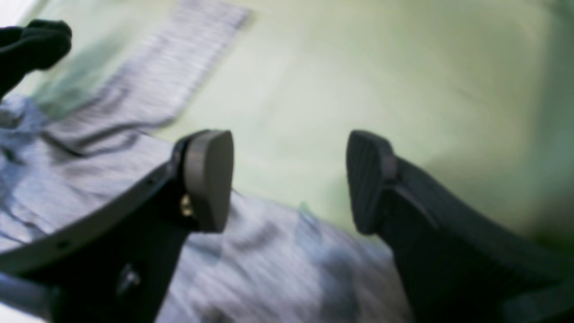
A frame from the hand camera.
depth at the sleeve located at (189, 58) - 27 cm
the spot at pixel (56, 140) z distance from camera - 28 cm
sensor-to-spot at pixel (94, 68) distance - 31 cm
depth at the spot at pixel (437, 281) - 6 cm
distance camera to the spot at pixel (281, 259) - 18 cm
depth reading for the spot at pixel (325, 81) - 21 cm
